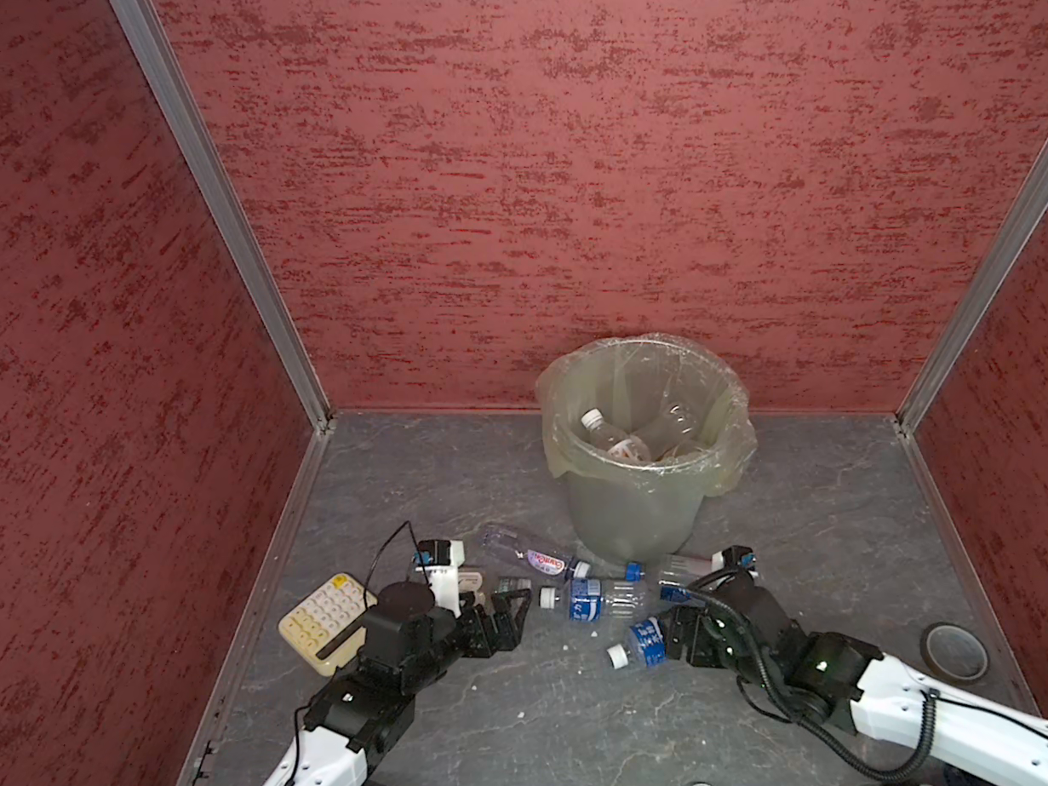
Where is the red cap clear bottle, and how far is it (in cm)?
(674, 429), 96.5 cm
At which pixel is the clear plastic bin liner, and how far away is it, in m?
(642, 400), 1.014 m
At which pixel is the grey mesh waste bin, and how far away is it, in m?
(641, 432), 1.030 m
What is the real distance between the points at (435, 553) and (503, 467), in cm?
46.1
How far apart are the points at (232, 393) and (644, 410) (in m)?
0.66
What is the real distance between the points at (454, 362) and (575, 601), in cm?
53.6
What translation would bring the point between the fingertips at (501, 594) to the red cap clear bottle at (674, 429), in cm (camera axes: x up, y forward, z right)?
23.0, 14.6, 25.1
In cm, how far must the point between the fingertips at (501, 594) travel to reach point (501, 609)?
9.6
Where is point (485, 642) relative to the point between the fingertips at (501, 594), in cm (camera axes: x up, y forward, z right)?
-3.5, -10.4, -0.3
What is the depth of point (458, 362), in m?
1.17
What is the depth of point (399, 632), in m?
0.60
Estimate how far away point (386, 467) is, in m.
1.16
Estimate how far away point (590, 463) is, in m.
0.80
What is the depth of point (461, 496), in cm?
111.5
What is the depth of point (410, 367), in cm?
119.2
